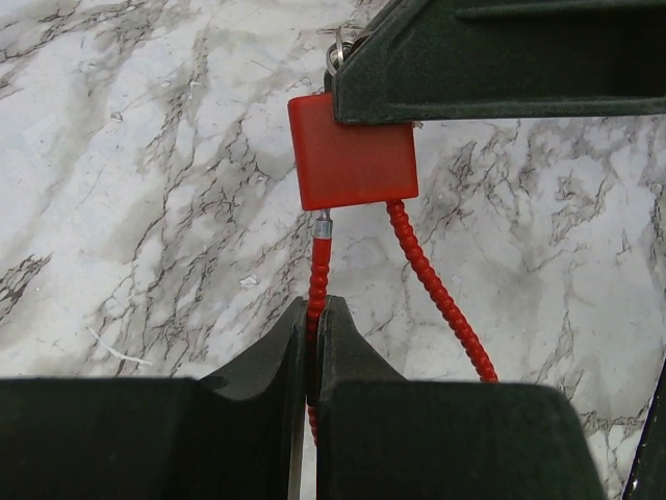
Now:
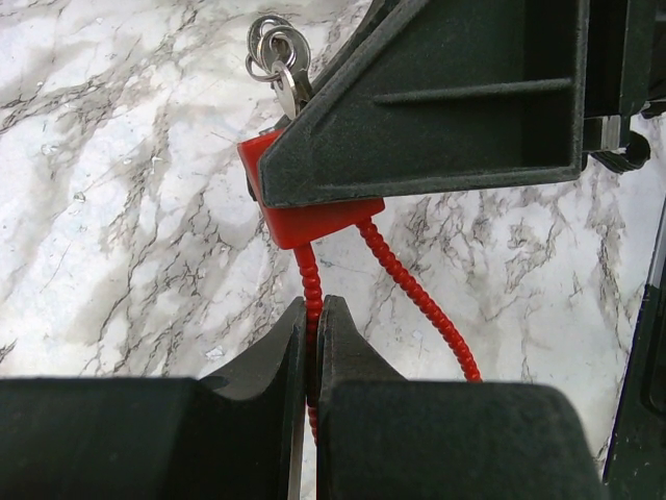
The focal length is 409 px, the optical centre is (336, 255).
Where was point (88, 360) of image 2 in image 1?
[123, 279]
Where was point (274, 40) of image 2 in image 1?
moved
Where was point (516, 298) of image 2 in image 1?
[561, 251]
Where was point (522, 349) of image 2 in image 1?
[565, 303]
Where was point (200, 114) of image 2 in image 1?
[240, 40]
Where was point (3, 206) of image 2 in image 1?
[41, 121]
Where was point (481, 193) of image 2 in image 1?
[529, 141]
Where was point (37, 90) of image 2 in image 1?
[76, 5]
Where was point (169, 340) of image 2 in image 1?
[203, 264]
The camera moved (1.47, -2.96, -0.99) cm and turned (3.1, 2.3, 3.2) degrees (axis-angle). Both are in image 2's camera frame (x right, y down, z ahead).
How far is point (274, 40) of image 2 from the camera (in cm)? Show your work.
In image 1: it moved, so can't triangulate
Estimated depth ≈ 11.2 cm
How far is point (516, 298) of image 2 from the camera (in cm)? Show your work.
In image 1: (561, 251)
Lens distortion: small
Without the rotation = (561, 251) rotated by (-3.1, -2.3, -3.2) degrees = (540, 261)
Shift in y = 261 - 298 = -37 px
Pixels from centre = 261 - 255 = 6 px
Depth = (focal length · move down - pixels from centre · move ahead) / shift = (409 · (-2.96) - 6 · (-0.99)) / (-37) = (-1210.64 - (-5.94)) / (-37) = -1204.7 / (-37) = 32.6 cm
